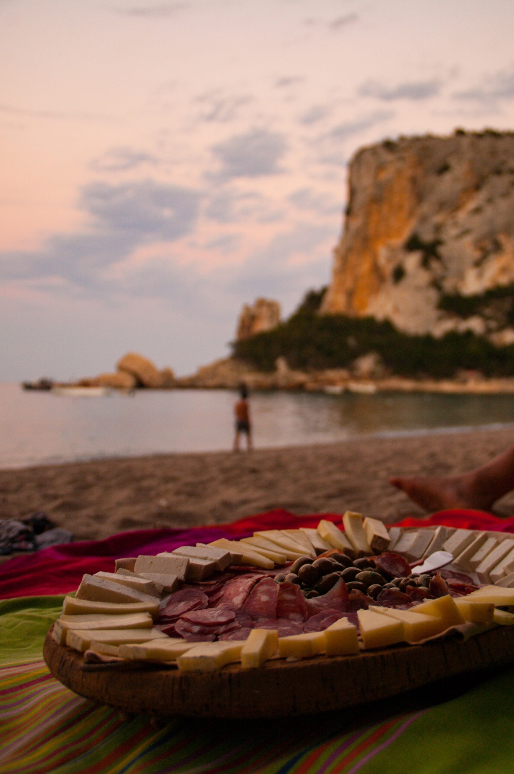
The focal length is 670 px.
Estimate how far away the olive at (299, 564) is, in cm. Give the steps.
Edges: (290, 573), (311, 558)
Actual size ≈ 2.6 cm
Size in pixels = √((311 − 290)² + (573 − 558)²) = 26 px
Distance = focal length × actual size ÷ size in pixels = 670 × 2.6 ÷ 26 = 67.0 cm
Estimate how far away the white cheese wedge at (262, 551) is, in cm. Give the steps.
Edges: (240, 539), (285, 563)
Actual size ≈ 5.4 cm
Size in pixels = √((285 − 240)² + (563 − 539)²) = 51 px
Distance = focal length × actual size ÷ size in pixels = 670 × 5.4 ÷ 51 = 70.9 cm
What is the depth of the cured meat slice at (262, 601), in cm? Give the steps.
Edges: (264, 578), (264, 618)
Actual size ≈ 3.6 cm
Size in pixels = 618 − 578 = 40 px
Distance = focal length × actual size ÷ size in pixels = 670 × 3.6 ÷ 40 = 60.3 cm
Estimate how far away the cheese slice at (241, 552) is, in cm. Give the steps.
Edges: (209, 545), (274, 562)
Actual size ≈ 7.0 cm
Size in pixels = √((274 − 209)² + (562 − 545)²) = 67 px
Distance = focal length × actual size ÷ size in pixels = 670 × 7.0 ÷ 67 = 70.0 cm
